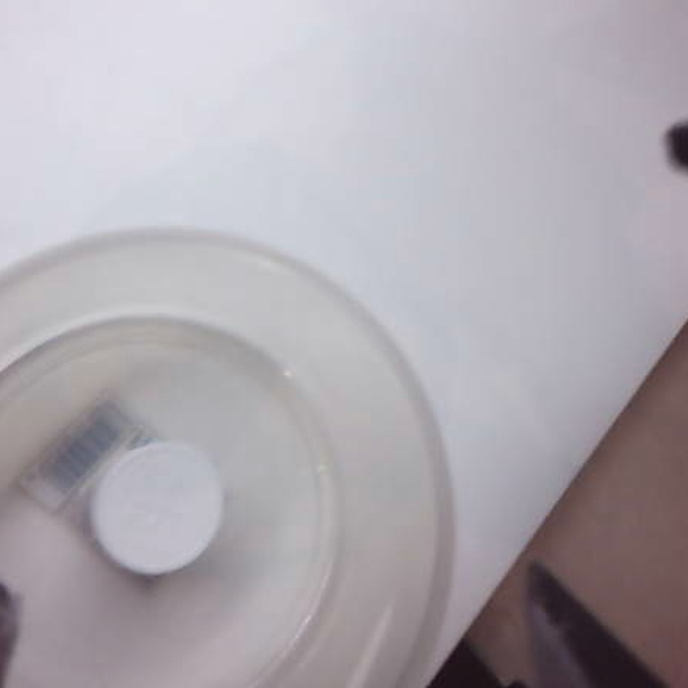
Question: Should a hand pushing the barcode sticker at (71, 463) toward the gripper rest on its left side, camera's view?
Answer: Yes

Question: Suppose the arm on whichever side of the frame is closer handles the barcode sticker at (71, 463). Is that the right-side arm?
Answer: No

